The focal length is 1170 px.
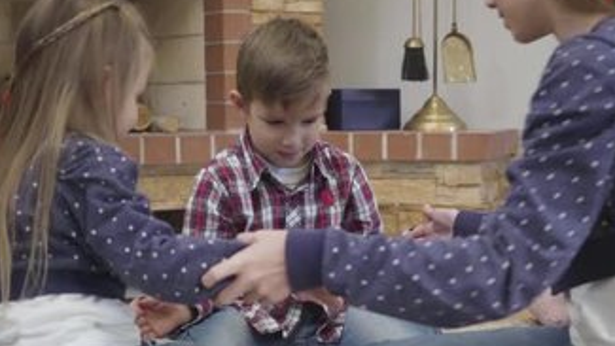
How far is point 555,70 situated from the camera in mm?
1149

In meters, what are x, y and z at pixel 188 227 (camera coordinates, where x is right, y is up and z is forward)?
(-0.19, -0.09, 1.89)

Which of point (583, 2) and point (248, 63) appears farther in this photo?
point (248, 63)

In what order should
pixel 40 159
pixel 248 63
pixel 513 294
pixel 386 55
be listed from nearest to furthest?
pixel 513 294
pixel 40 159
pixel 248 63
pixel 386 55

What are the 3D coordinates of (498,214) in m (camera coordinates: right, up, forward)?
(0.18, -0.04, 1.12)

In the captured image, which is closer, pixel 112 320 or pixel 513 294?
pixel 513 294

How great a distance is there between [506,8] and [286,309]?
0.81m

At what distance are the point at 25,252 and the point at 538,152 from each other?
22.2 inches

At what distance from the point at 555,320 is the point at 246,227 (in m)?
0.59

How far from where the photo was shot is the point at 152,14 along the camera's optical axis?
331 centimetres

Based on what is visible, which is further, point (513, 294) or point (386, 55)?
point (386, 55)

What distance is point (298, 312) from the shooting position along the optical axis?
1.92m

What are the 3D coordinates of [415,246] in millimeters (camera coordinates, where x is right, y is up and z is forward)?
(102, -70, 1110)

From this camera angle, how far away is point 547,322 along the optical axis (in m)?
2.09

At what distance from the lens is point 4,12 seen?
314cm

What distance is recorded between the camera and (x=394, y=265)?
3.59 ft

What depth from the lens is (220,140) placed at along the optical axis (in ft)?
9.28

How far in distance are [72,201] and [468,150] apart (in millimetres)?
1780

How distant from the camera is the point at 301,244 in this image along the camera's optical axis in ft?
3.69

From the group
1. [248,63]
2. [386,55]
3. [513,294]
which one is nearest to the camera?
[513,294]

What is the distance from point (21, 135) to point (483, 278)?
22.0 inches

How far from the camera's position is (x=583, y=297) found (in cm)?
125
